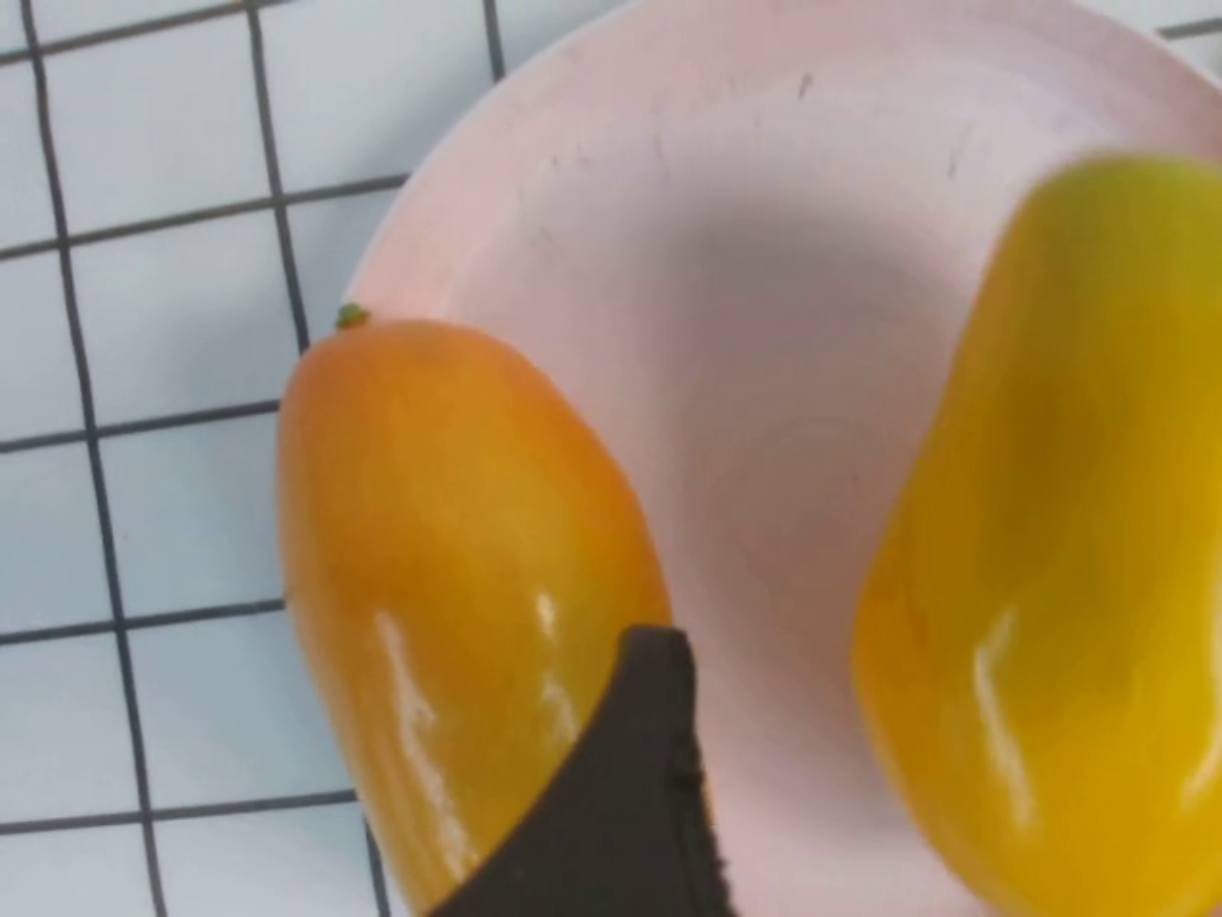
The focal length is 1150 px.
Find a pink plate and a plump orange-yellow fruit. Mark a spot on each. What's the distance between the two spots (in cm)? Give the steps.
Pink plate: pixel (728, 211), depth: about 22.2 cm
Plump orange-yellow fruit: pixel (468, 549), depth: about 16.7 cm
Gap in the image plane: about 7.5 cm
Depth gap = 22.2 - 16.7 = 5.5 cm
Distance = sqrt(gap in the image plane^2 + depth gap^2) = sqrt(7.5^2 + 5.5^2) = 9.3 cm
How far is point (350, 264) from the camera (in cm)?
23.8
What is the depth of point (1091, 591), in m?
0.140
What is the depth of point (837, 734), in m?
0.219
